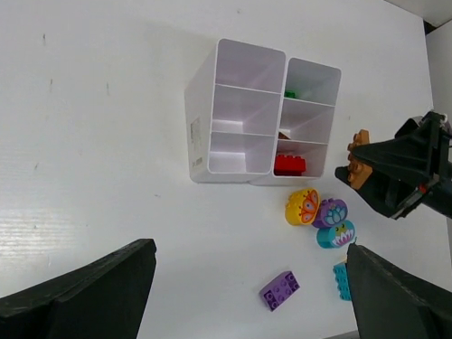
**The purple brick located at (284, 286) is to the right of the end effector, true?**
Yes.

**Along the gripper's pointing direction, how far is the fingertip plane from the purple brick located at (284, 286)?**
Around 6.9 inches.

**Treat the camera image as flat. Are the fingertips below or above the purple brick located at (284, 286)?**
Above.

